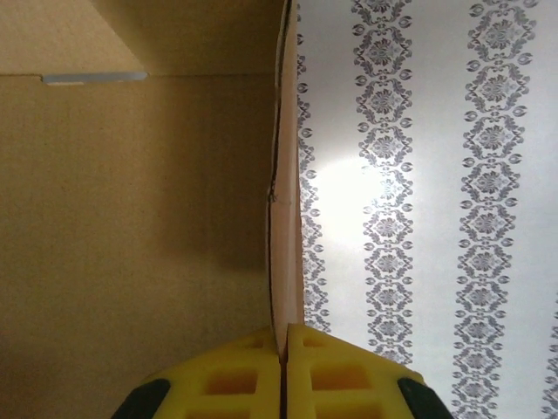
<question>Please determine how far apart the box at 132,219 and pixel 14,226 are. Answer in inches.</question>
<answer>Roughly 2.0in.</answer>
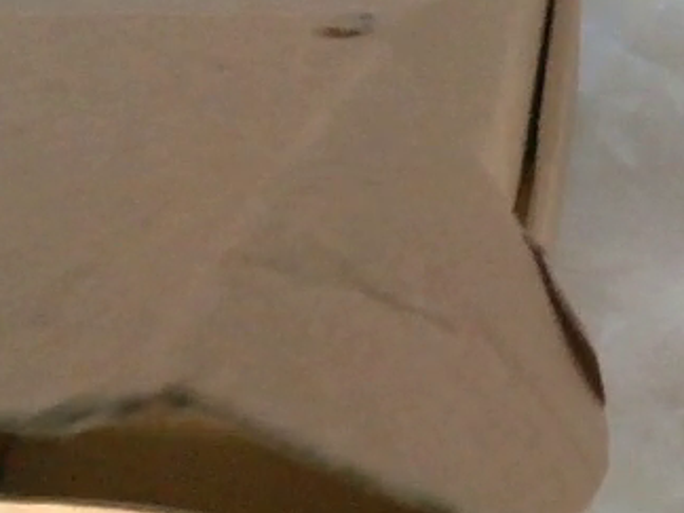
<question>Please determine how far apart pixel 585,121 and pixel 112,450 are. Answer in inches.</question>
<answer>Roughly 6.4in.</answer>
